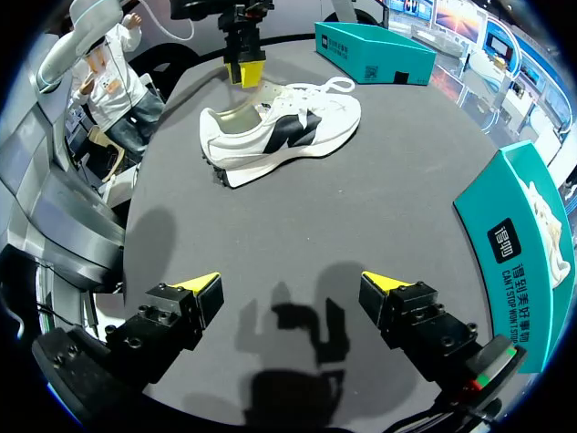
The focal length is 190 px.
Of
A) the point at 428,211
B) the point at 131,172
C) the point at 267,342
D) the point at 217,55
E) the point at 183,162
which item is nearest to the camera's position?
the point at 267,342

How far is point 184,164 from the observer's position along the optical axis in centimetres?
34.7

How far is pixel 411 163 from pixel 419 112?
20.9 cm

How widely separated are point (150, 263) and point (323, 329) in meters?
0.285

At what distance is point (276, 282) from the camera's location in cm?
23.5

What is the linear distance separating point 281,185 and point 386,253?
0.605 ft

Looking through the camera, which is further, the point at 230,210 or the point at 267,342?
the point at 230,210

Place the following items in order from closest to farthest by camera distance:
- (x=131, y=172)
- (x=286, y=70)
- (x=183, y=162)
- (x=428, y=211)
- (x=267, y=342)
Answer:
(x=267, y=342) → (x=428, y=211) → (x=183, y=162) → (x=286, y=70) → (x=131, y=172)

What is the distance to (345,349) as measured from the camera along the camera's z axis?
0.187m

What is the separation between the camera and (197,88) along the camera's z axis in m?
0.520

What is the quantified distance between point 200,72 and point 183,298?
0.939 metres

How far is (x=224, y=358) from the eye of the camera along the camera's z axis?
0.193 meters

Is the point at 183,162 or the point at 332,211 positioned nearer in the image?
the point at 332,211

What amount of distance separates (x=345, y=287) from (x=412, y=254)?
10.6cm

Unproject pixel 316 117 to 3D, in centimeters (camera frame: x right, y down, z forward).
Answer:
(4.2, -14.8, 26.0)

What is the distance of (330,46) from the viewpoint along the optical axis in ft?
1.479

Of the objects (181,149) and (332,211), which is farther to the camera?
(181,149)

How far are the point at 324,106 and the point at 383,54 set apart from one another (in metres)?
0.333

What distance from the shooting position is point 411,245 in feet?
0.757

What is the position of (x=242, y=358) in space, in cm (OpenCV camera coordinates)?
(-6.0, 18.3, 19.3)

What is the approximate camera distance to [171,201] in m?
0.311

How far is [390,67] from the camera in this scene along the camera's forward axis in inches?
14.35

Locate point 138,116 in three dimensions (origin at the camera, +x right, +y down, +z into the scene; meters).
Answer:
(-0.889, -0.571, 0.759)
